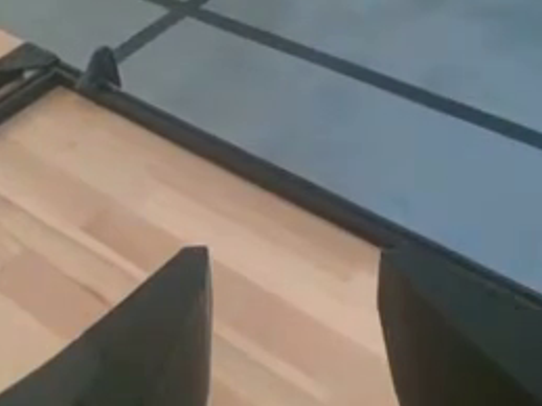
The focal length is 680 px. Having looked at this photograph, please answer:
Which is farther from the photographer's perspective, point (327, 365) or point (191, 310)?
point (327, 365)

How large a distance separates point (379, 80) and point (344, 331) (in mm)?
1604

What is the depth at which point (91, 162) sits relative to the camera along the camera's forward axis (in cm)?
72.7

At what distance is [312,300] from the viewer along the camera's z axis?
606mm

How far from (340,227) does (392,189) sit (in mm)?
1142

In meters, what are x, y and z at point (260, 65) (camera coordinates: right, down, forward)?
(-0.035, -0.433, 2.153)

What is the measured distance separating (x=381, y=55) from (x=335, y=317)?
170.6 cm

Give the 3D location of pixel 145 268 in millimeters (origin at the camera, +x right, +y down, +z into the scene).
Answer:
(-115, 60, 628)

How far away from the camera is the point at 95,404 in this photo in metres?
0.060

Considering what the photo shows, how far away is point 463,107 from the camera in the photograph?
1.996 m

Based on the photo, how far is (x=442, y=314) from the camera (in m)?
0.083

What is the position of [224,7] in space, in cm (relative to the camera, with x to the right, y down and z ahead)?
(-16.5, -69.3, 239.9)

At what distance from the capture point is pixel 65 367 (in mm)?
66

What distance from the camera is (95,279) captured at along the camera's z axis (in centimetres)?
62.0

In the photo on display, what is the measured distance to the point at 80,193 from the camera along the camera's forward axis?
2.278ft

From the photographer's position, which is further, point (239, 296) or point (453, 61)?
point (453, 61)

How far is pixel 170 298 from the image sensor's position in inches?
3.27

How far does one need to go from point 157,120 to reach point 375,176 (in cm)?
112.0

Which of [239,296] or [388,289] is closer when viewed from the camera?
[388,289]

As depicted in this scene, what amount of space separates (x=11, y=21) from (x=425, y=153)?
4.922ft

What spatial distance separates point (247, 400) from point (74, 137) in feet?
1.215

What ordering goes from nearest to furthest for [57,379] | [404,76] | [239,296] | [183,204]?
[57,379] → [239,296] → [183,204] → [404,76]

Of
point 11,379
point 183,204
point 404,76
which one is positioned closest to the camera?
point 11,379
